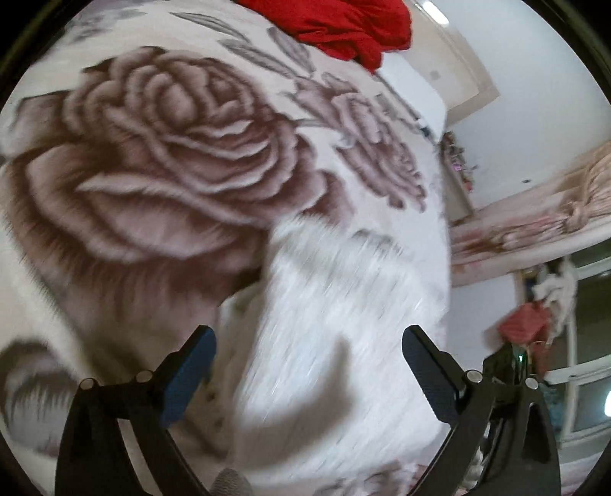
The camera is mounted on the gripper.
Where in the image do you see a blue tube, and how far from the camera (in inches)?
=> I can't spot any blue tube.
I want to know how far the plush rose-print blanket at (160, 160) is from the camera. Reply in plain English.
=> Somewhere near 7.8 in.
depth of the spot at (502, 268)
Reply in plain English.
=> Around 41.4 in.
